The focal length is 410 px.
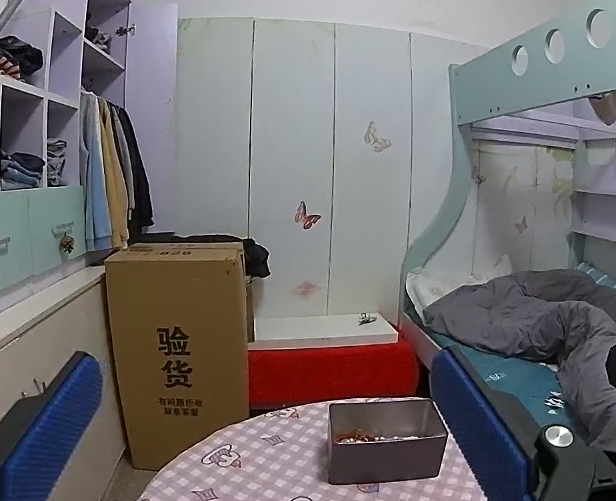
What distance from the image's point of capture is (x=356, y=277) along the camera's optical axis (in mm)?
2040

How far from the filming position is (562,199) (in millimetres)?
2113

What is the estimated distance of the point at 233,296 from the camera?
1252 millimetres

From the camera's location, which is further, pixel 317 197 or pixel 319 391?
pixel 317 197

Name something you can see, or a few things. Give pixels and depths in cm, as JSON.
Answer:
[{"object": "grey tin", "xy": [387, 441], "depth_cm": 43.9}, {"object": "white wardrobe", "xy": [331, 171], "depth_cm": 194.3}, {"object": "cardboard box", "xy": [177, 351], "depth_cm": 126.1}, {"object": "bunk bed", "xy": [597, 105], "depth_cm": 103.0}]

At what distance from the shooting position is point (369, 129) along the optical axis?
1.931 m

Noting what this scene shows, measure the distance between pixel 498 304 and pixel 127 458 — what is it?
1.650m

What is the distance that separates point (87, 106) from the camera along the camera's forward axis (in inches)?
49.26

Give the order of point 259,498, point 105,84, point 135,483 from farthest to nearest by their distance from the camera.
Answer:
point 105,84 → point 135,483 → point 259,498

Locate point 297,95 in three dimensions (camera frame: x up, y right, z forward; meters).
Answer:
(0.736, -0.040, 1.864)

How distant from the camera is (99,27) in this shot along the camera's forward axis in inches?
62.06

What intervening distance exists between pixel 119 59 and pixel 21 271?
4.001 ft

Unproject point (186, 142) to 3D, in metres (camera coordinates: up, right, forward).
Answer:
(0.508, -0.566, 1.833)

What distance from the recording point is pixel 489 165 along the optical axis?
6.655 feet

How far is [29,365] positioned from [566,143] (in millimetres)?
2669

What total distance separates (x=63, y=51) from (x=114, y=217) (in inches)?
25.78

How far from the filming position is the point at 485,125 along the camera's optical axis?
1.957 m

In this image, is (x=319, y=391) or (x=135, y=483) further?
(x=319, y=391)
